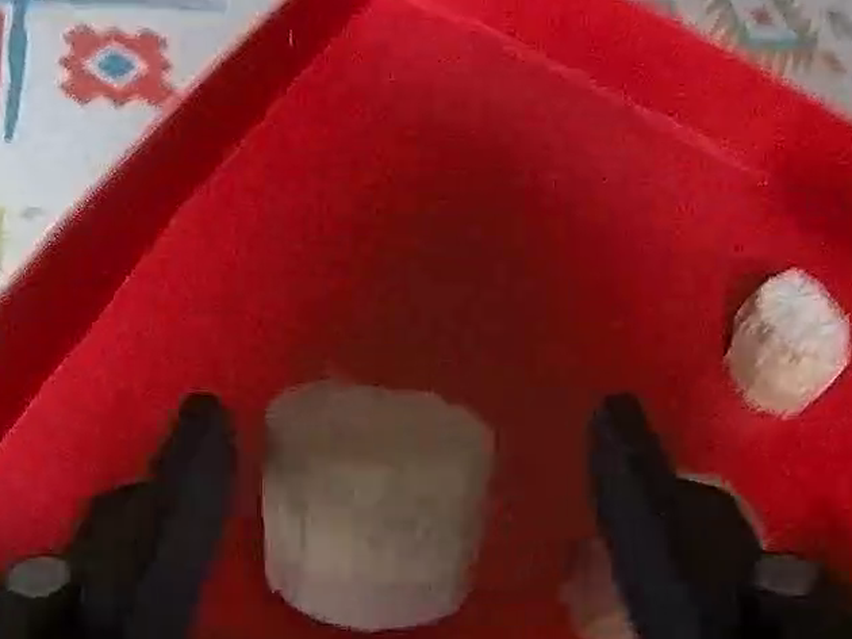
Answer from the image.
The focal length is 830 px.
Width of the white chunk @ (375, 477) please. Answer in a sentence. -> Width-wise, the white chunk @ (375, 477) comes in at 34 mm.
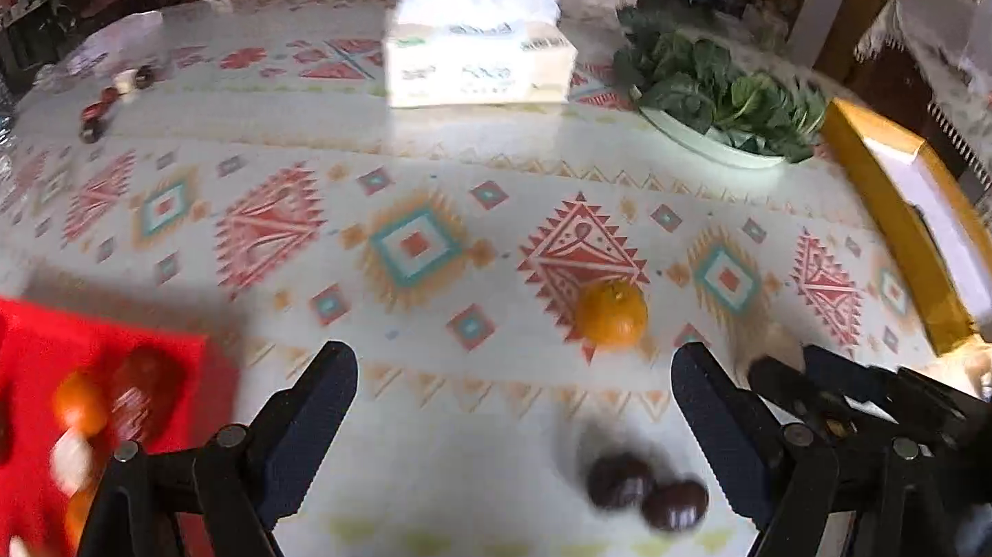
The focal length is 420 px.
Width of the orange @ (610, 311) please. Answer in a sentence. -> Width-wise, the orange @ (610, 311) comes in at 33 mm.
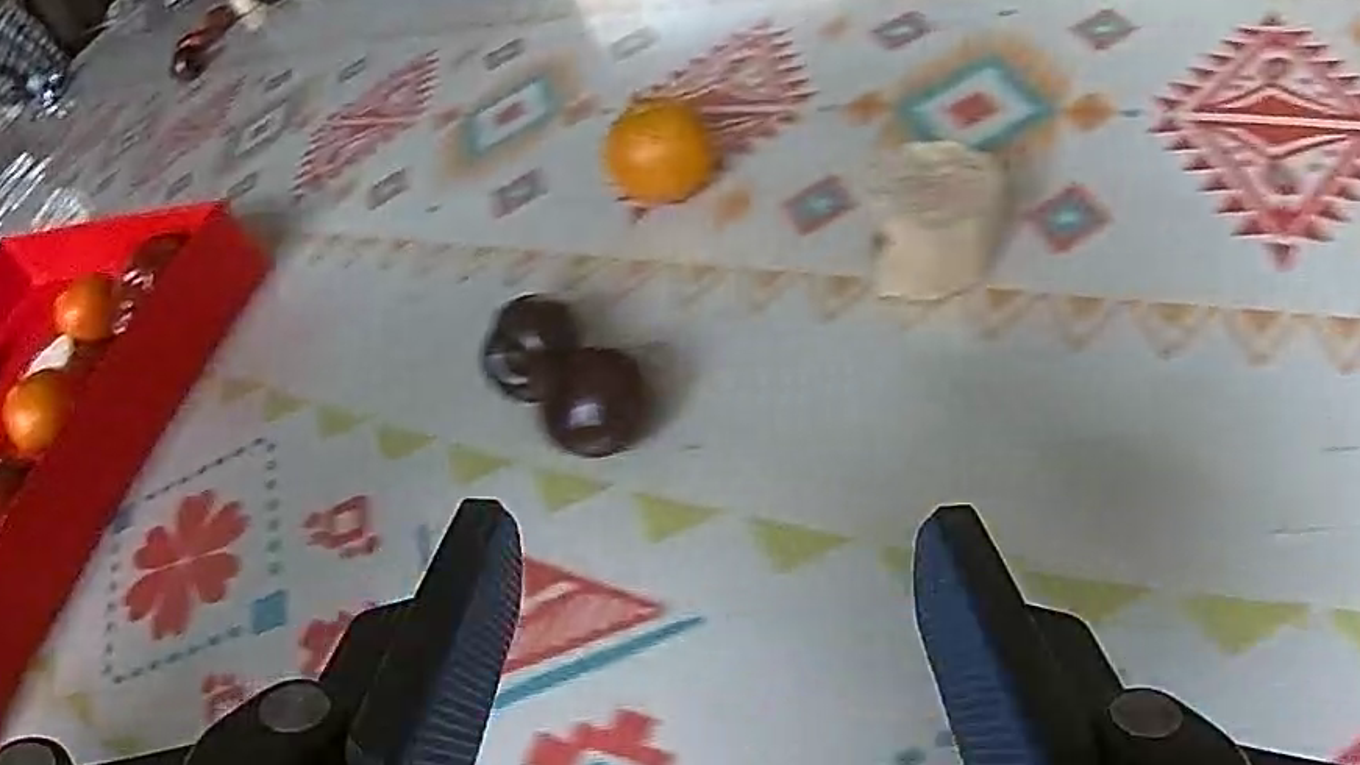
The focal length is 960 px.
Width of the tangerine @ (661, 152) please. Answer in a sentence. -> Width-wise, the tangerine @ (661, 152) comes in at 32 mm.
